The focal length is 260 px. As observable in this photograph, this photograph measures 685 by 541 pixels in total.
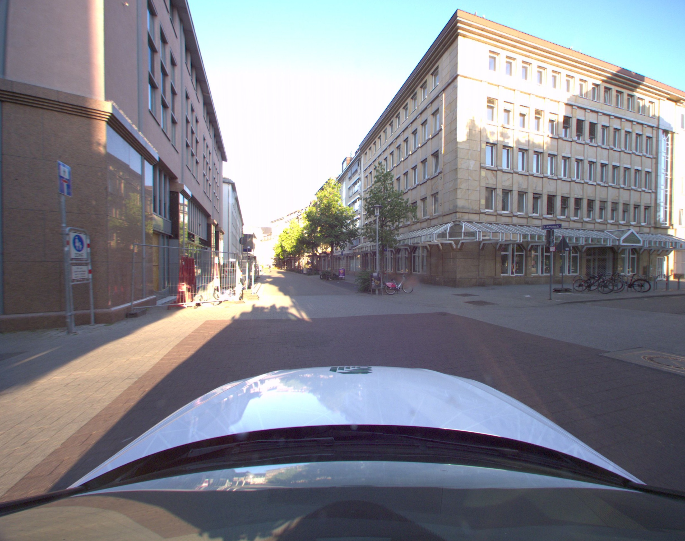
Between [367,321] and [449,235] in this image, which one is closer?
[367,321]

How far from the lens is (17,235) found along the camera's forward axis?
18.9 ft

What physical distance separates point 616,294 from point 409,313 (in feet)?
38.7

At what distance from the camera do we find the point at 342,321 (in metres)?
7.29

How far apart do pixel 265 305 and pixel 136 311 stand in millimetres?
3817

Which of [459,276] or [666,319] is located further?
[459,276]

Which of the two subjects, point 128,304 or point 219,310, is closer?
point 128,304

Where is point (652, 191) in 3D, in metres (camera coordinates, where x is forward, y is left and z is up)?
(22.70, -27.07, 6.76)

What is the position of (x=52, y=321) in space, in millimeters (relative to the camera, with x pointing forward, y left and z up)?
(5935, 6834, -1204)

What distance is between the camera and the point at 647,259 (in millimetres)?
22715

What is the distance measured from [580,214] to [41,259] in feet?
97.4

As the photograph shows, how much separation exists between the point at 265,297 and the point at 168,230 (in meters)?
5.59

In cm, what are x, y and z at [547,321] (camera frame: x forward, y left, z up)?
(715, -559, -145)

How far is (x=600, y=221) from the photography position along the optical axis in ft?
68.0

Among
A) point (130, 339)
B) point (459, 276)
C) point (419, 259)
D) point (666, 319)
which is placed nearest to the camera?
point (130, 339)

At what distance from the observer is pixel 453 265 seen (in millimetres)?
17040

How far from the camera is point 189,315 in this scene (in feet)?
25.1

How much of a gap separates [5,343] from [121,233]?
3248 mm

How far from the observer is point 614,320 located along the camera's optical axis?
23.8 feet

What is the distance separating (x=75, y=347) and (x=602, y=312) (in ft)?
44.8

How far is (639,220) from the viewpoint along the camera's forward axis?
22.5 metres

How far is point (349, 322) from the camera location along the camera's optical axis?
23.4 ft

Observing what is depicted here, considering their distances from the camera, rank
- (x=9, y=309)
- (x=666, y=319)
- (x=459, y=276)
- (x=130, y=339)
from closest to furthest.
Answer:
(x=130, y=339) → (x=9, y=309) → (x=666, y=319) → (x=459, y=276)
